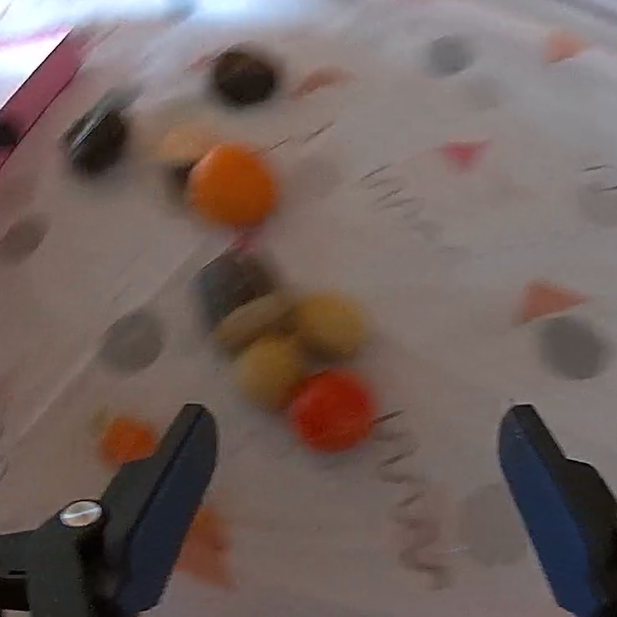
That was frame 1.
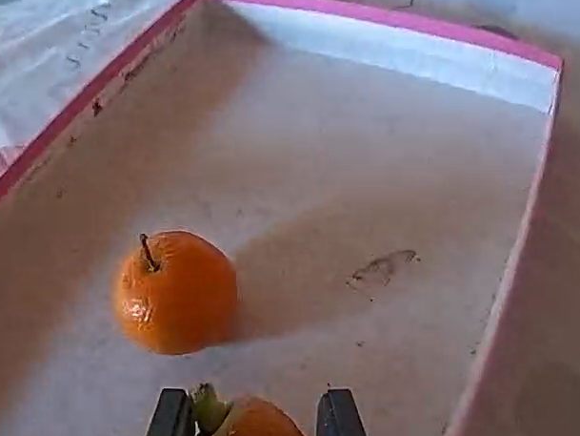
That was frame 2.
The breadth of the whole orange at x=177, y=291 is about 0.038 m.
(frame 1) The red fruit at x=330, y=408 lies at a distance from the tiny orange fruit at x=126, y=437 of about 0.075 m.
